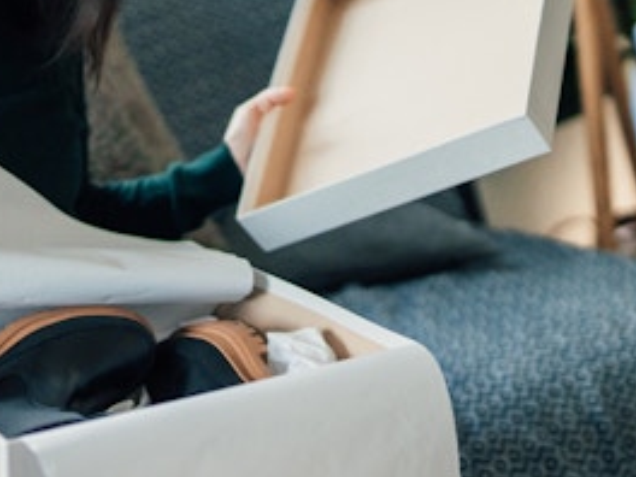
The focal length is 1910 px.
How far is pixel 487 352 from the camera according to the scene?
76.7 inches

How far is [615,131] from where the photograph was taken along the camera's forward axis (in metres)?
3.28

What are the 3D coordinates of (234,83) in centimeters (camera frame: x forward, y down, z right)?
(232, -19, -10)

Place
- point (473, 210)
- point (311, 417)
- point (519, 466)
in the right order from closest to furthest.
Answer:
1. point (311, 417)
2. point (519, 466)
3. point (473, 210)

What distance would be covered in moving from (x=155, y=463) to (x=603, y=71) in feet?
5.50

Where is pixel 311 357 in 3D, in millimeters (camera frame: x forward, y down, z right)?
(1437, 90, -5)

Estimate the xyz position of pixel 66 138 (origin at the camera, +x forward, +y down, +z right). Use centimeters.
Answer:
(166, -9, -22)

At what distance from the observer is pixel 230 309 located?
156cm

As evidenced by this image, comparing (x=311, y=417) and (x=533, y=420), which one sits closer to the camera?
(x=311, y=417)

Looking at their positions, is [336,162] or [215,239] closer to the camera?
[336,162]

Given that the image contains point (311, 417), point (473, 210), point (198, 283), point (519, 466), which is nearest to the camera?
point (311, 417)

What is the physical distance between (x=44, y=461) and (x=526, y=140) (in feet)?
1.87

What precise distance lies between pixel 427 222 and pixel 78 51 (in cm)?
70

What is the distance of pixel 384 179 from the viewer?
5.20 ft

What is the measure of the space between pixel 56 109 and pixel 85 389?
32 cm

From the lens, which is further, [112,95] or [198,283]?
[112,95]

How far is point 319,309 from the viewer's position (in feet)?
4.83

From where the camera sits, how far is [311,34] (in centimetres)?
189

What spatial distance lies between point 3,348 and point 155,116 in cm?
74

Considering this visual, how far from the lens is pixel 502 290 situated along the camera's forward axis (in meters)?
2.16

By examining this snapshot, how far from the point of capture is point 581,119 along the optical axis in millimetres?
3165

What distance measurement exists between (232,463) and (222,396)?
43 mm

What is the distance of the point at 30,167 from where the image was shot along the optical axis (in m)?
1.62
